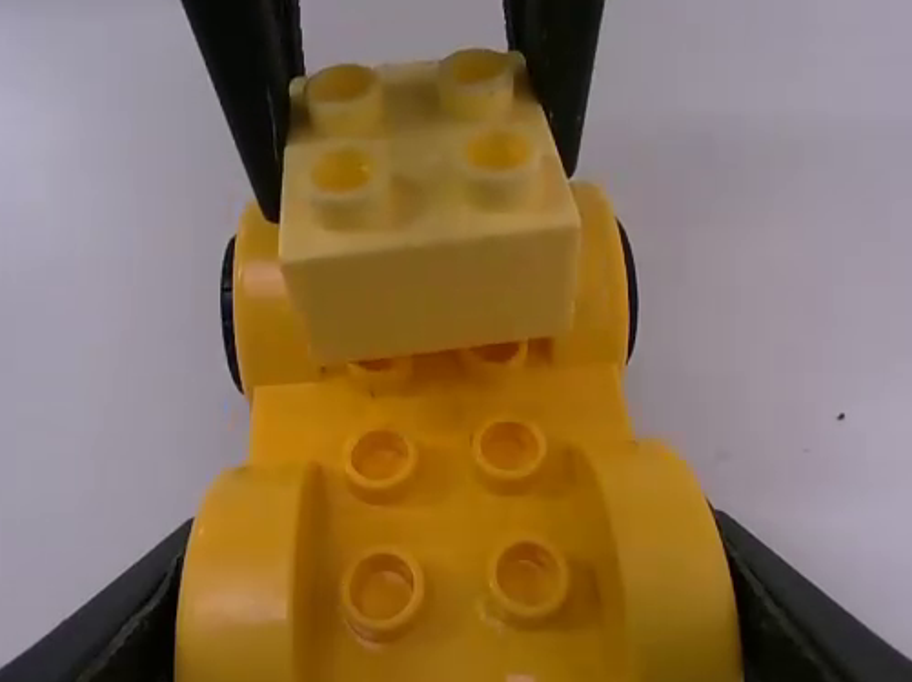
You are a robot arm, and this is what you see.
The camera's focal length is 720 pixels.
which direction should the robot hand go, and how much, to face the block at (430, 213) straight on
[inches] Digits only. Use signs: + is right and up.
(-0.1, +1.8)
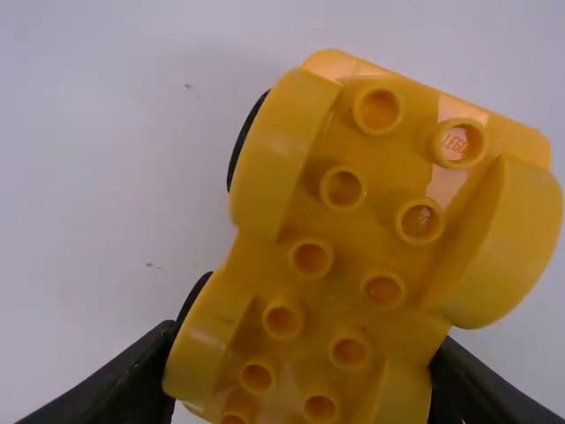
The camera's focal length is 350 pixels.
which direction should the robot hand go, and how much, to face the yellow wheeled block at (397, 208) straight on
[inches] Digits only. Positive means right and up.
(+0.8, +1.7)
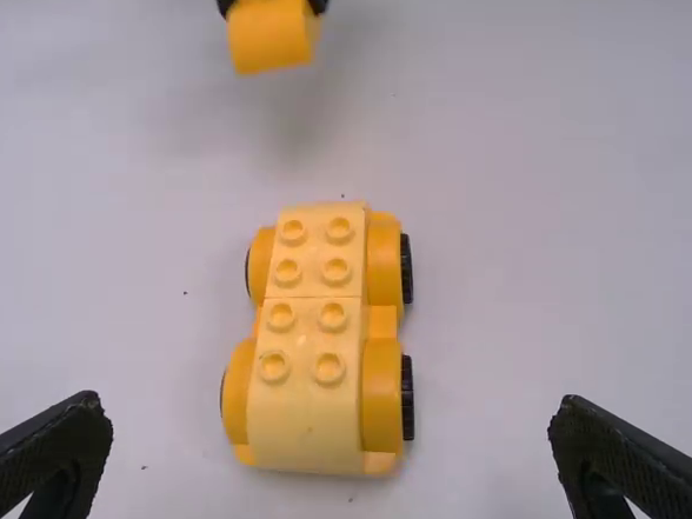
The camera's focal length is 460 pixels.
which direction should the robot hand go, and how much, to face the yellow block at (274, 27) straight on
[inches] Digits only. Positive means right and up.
(-0.8, +2.9)
